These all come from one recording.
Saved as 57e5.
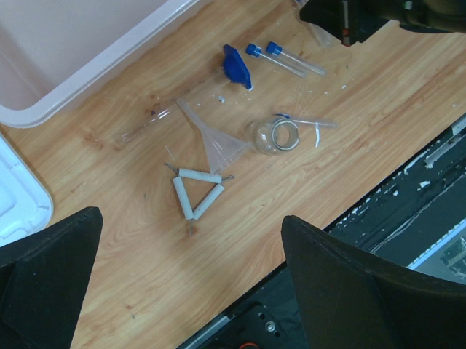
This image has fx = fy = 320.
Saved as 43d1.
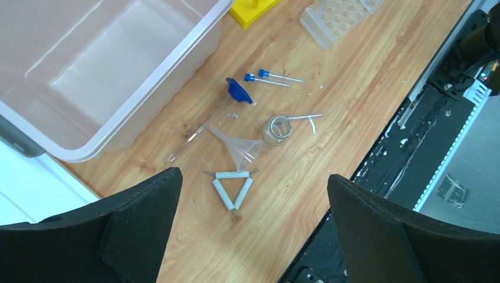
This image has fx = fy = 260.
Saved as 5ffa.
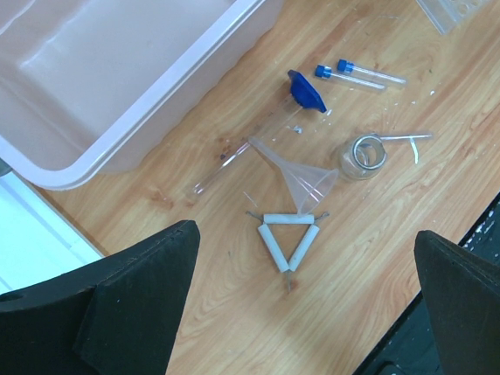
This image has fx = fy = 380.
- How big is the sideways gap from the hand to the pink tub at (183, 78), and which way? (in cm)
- left by 9.3 centimeters
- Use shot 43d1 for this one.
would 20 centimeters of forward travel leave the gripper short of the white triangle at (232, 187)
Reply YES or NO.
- NO
